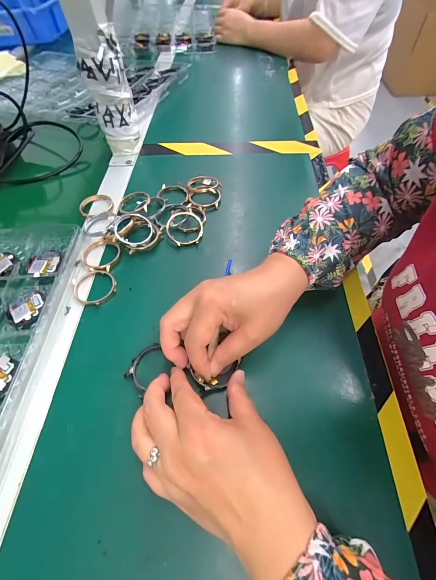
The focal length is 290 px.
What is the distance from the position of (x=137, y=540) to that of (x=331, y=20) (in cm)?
100.0

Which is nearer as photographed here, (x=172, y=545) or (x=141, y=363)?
(x=172, y=545)

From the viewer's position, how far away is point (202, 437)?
182 millimetres

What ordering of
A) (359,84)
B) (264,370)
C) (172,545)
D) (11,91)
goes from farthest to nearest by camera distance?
(359,84) → (11,91) → (264,370) → (172,545)

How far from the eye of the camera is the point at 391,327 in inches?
10.17

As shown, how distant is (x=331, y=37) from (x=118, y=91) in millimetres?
626

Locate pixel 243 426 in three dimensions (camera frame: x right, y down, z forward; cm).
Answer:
(1.8, 9.6, 20.2)

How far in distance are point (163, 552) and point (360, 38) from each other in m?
1.04

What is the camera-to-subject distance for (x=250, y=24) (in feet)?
2.66

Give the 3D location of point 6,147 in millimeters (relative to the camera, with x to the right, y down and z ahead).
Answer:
(-360, -244, 486)

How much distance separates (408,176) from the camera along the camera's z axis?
0.26 metres

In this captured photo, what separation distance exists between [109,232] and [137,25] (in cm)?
104.2

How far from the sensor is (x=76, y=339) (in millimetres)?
291

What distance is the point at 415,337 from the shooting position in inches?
8.95

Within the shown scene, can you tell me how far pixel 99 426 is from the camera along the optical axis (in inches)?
9.68

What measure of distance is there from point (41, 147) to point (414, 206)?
0.69 m

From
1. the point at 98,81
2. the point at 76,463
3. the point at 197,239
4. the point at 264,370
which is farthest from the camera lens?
the point at 98,81

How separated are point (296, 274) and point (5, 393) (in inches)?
11.04

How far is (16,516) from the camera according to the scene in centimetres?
21.0

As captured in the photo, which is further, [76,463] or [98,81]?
[98,81]

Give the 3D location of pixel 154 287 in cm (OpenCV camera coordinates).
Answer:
(-7.3, -0.3, 32.9)

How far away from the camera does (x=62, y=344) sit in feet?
0.94

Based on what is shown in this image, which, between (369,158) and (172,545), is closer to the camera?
(172,545)
